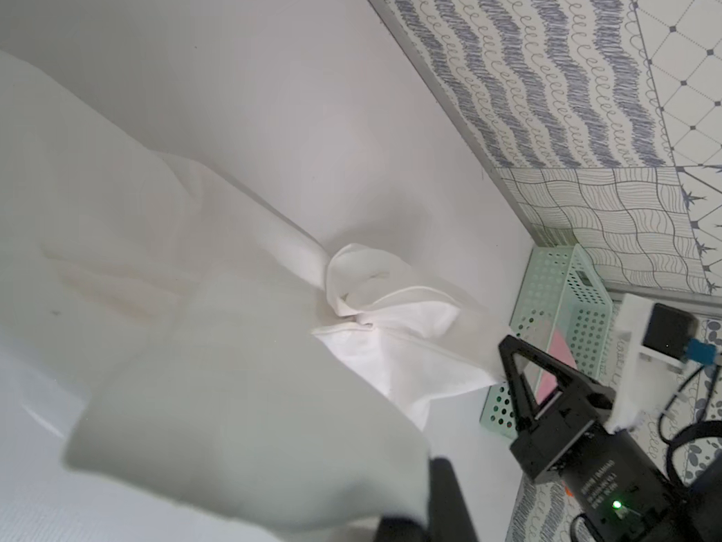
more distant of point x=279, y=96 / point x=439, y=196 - Point x=439, y=196
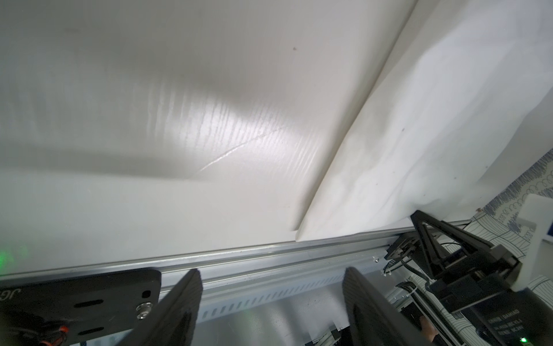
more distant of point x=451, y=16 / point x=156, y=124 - Point x=451, y=16
